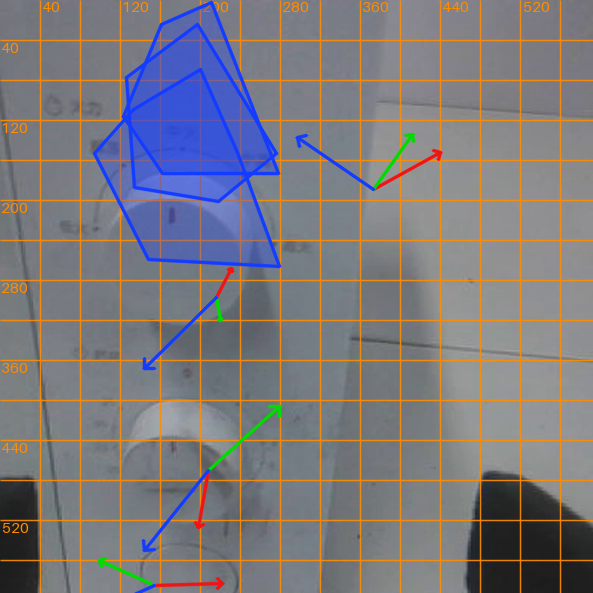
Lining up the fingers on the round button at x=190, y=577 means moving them 0.8 inches to the left and 4.3 inches down.
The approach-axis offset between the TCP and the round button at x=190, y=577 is 4.9 inches.
